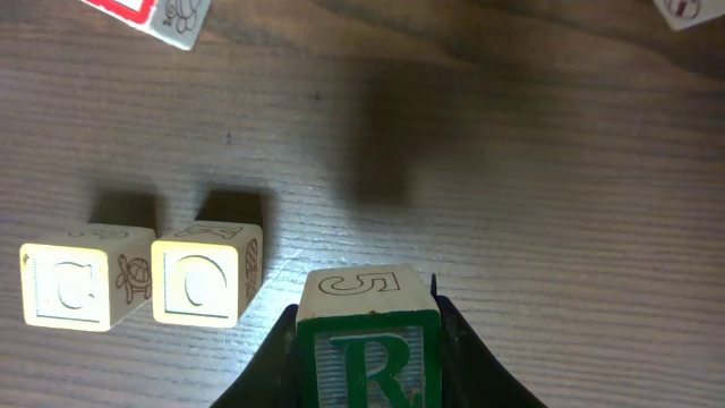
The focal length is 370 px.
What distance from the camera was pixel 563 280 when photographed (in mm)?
152

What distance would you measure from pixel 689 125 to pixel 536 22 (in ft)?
0.237

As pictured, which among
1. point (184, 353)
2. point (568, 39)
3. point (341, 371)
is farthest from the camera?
point (184, 353)

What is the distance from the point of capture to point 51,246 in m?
0.124

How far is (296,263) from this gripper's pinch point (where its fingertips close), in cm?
6.5

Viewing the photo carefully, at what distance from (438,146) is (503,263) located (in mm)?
55

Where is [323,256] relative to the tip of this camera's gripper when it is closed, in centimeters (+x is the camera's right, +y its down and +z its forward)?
(-1.5, -1.2, 5.8)

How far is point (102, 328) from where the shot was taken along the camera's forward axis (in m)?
0.129

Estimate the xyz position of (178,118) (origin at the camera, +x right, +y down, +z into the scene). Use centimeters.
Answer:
(-7.1, -3.3, 14.5)

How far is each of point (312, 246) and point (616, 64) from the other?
137 mm

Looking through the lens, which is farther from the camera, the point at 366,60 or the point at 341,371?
the point at 366,60

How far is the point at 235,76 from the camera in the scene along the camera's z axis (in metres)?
0.142

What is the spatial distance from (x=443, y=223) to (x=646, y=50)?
100 millimetres

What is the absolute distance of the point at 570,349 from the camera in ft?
0.516

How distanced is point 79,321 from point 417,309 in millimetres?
123

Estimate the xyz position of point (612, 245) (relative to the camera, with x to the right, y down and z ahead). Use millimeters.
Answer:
(104, 18, 149)

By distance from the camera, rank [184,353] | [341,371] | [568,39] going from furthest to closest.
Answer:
[184,353] > [568,39] > [341,371]

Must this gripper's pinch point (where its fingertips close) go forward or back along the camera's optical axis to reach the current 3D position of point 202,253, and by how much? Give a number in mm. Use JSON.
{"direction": "forward", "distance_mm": 28}

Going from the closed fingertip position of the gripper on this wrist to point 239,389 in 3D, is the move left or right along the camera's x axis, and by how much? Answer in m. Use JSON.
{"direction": "left", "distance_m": 0.018}

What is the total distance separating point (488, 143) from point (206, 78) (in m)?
0.113

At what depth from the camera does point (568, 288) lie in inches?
6.01

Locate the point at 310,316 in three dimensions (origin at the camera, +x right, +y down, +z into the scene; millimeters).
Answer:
(-10, 23, 75)

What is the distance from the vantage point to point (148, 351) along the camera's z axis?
0.162 metres

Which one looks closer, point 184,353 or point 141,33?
point 141,33

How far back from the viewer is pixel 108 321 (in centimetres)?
12.8

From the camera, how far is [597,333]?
0.156 m
